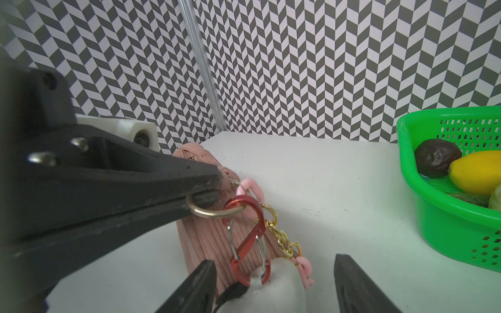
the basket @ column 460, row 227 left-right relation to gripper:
right
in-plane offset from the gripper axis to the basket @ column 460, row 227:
right 19cm / down 4cm
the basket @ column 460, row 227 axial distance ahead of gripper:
6cm
